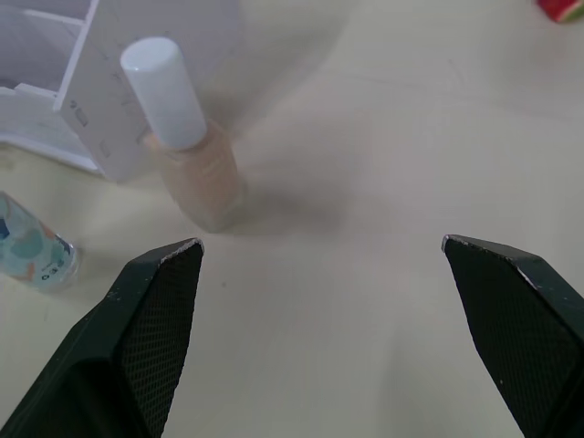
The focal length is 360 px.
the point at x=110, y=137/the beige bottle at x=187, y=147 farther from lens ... The point at x=110, y=137.
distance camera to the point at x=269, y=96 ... 27.8 cm.
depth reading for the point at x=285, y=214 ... 21.8 cm.
